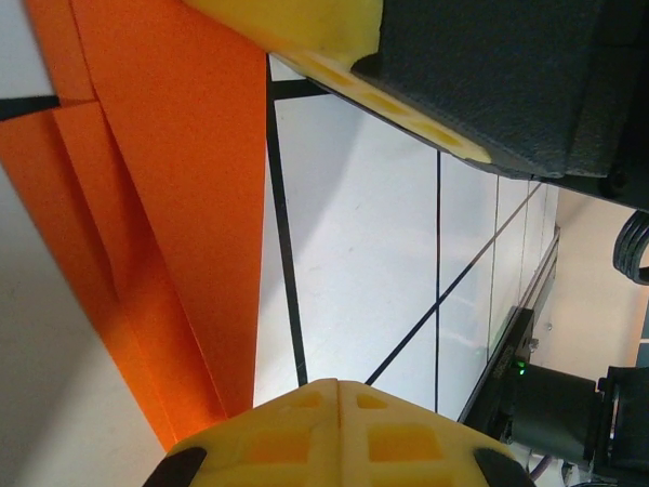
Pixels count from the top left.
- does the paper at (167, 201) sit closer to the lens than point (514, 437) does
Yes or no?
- Yes
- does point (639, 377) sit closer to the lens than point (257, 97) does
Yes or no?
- No
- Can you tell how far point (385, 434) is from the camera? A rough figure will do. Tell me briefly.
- Roughly 3 in from the viewpoint.
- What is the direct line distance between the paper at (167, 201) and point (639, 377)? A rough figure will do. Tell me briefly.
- About 13 in.
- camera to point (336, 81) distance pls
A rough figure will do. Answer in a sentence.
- Point (336, 81) sits about 3 in away.
